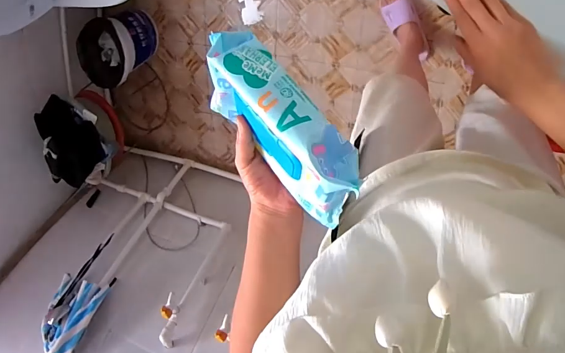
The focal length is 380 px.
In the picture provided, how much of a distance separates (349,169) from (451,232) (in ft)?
0.331

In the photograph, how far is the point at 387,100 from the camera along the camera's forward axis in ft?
2.389

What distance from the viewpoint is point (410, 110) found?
0.693 meters

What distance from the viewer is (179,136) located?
1.727m

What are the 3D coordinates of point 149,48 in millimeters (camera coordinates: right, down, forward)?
(-560, -475, 1416)

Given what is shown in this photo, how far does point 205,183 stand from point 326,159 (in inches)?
55.67

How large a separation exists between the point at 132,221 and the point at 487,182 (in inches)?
56.68

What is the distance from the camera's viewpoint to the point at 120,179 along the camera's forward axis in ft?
5.470

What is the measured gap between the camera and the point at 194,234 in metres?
1.470

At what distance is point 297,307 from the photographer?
0.851 ft

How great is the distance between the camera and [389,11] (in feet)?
3.320

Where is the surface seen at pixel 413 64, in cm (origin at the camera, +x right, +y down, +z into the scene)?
(35.0, -30.2, 95.8)

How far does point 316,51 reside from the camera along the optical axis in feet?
4.115

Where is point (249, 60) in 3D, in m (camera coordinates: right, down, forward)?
(-0.031, -0.097, 0.320)

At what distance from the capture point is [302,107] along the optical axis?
30.6 centimetres
